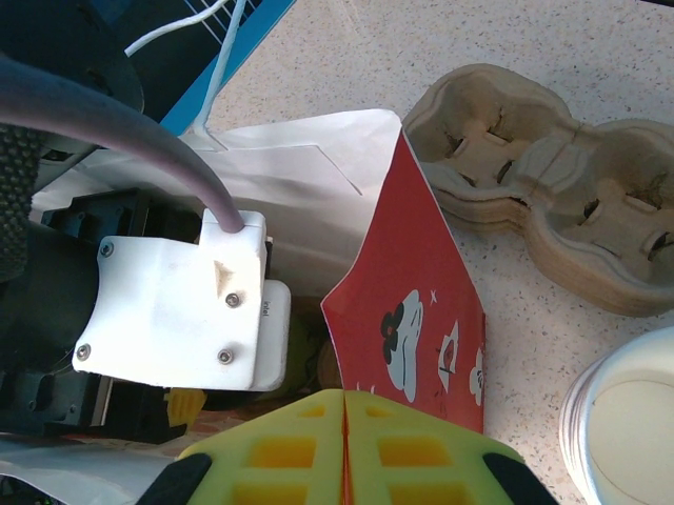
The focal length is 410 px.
the spot at (93, 463) observed depth ... 13.1 cm
the spot at (308, 447) observed depth ... 7.0 cm
the spot at (590, 349) observed depth ... 29.7 cm
